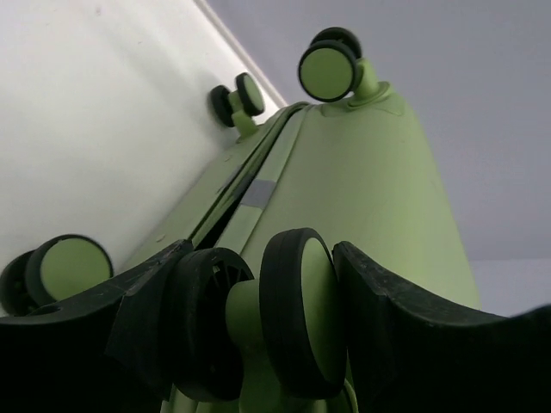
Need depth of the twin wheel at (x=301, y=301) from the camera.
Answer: ~10 cm.
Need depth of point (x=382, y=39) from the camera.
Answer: ~47 cm.
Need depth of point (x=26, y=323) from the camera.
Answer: ~5 cm.
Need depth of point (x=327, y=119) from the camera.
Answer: ~28 cm.
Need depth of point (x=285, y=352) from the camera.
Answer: ~9 cm.
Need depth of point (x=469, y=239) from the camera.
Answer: ~85 cm.
